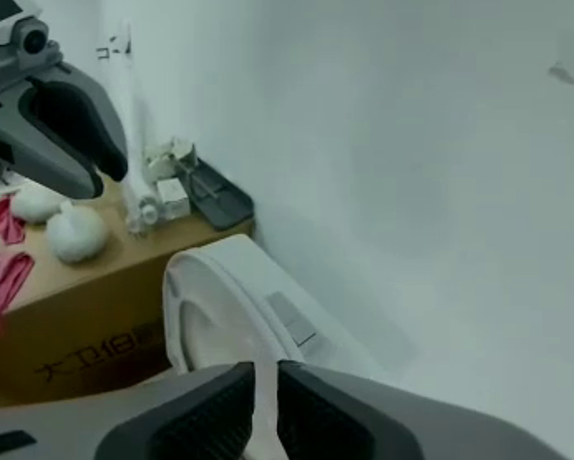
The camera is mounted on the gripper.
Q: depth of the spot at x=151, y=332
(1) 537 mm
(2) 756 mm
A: 1
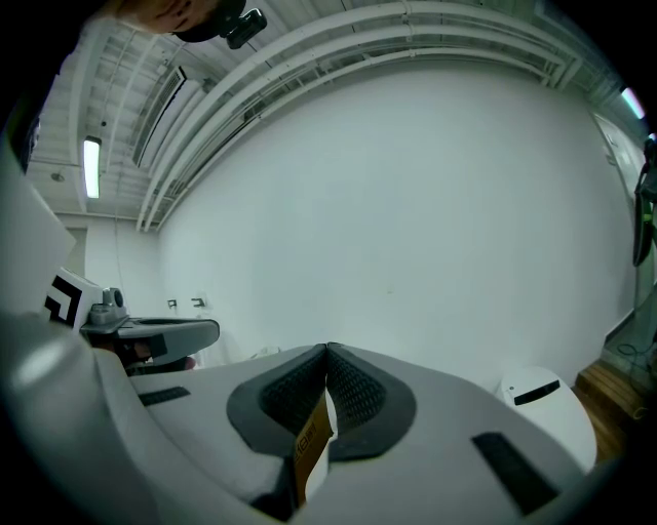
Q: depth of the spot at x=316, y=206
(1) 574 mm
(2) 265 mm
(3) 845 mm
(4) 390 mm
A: 3
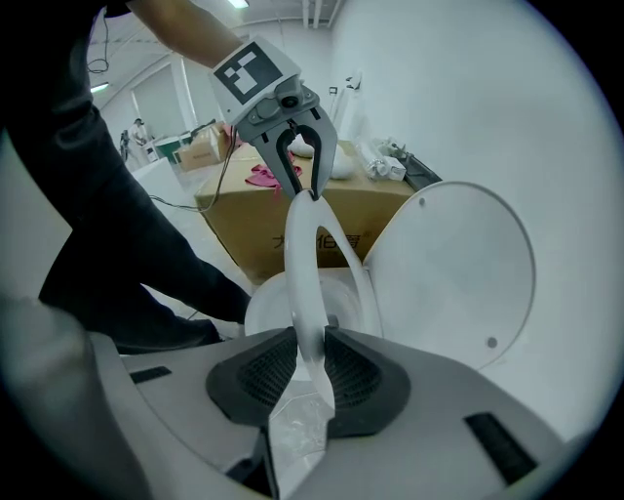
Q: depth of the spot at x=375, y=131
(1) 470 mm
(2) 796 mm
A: 2
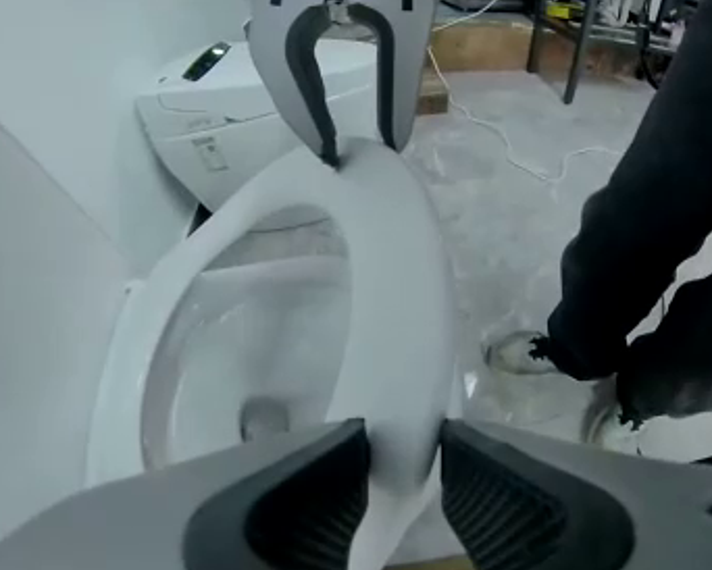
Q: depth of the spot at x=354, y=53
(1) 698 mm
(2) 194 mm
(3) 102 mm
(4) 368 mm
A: 1
